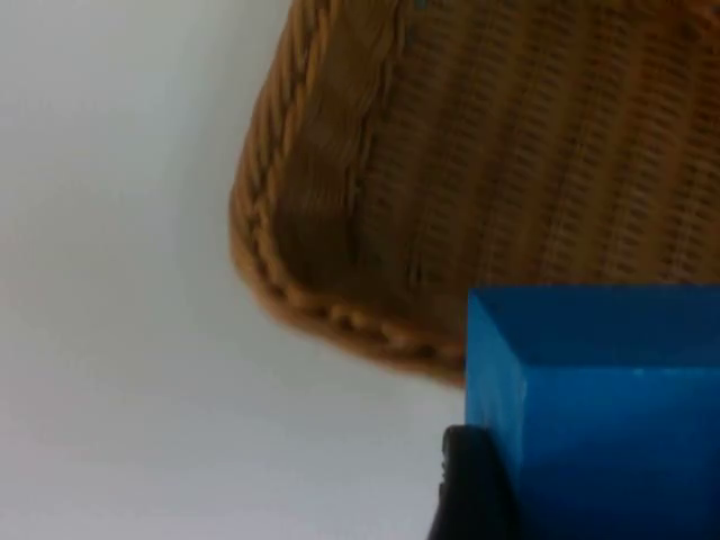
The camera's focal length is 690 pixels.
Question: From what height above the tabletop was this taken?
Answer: About 0.266m.

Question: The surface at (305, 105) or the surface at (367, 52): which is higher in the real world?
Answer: The surface at (305, 105).

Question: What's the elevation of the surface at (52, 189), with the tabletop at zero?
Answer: About 0.000m.

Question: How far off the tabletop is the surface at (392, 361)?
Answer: About 0.062m.

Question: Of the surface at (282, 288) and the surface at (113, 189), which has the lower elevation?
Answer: The surface at (113, 189).

